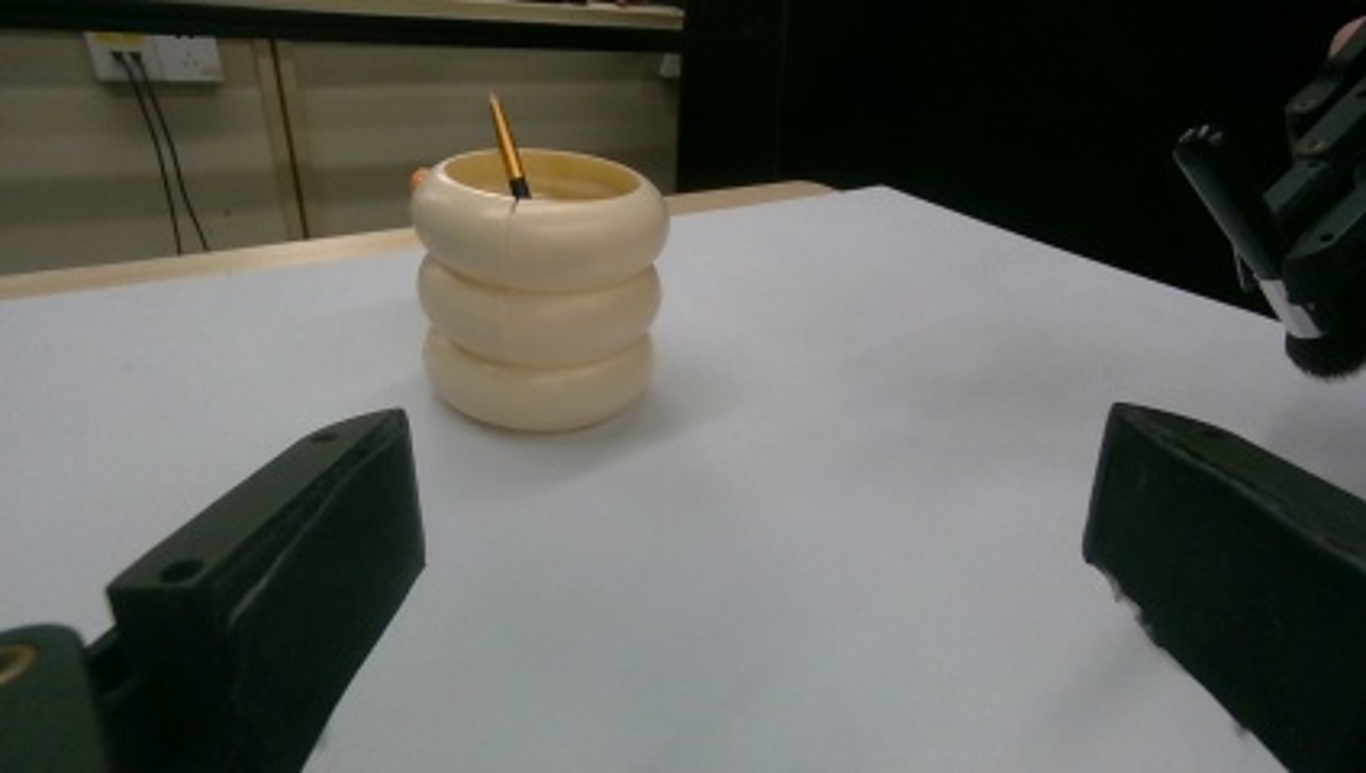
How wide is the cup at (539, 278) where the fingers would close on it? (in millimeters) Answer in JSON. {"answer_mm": 95}
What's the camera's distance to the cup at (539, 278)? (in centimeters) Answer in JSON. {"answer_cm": 25.5}
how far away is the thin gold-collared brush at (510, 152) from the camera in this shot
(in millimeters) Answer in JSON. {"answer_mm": 302}
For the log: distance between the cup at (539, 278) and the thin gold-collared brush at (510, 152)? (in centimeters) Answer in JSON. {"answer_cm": 8.1}
